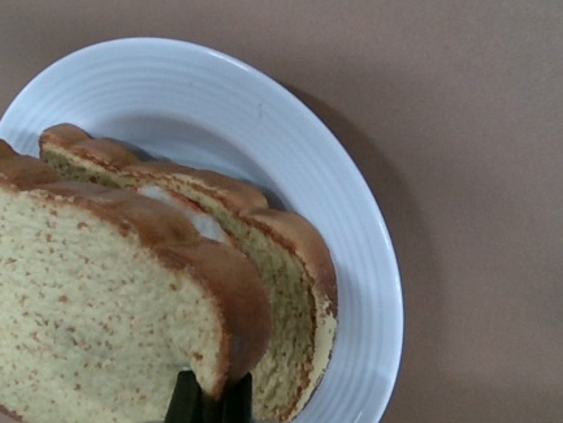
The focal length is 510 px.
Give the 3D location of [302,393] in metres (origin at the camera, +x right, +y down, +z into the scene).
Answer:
(0.008, 0.069, 0.191)

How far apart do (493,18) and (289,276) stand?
0.383 feet

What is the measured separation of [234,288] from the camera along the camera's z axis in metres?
0.138

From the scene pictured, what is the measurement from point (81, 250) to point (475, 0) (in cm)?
16.0

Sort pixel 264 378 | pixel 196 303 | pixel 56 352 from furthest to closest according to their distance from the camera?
pixel 264 378, pixel 56 352, pixel 196 303

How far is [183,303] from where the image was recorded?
5.38 inches

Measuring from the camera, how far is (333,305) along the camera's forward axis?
0.187 meters

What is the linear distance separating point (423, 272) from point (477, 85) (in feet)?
0.252

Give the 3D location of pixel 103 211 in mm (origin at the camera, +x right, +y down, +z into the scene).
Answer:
(-53, 0, 146)

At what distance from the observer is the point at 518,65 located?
18.4 centimetres

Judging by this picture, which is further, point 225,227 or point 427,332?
point 427,332

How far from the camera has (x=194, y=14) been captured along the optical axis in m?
0.221

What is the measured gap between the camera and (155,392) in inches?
5.95

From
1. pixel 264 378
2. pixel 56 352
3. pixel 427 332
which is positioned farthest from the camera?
pixel 427 332

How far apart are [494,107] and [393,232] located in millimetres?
61

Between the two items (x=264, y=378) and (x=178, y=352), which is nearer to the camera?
(x=178, y=352)

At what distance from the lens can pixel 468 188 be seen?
19.9 cm

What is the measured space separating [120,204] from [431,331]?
0.464ft

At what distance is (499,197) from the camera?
196 millimetres

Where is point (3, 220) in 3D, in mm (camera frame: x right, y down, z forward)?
(-96, 3, 167)

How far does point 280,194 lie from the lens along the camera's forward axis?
7.78 inches

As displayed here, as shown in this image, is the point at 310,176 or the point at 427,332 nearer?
the point at 310,176

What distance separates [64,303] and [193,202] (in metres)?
0.058
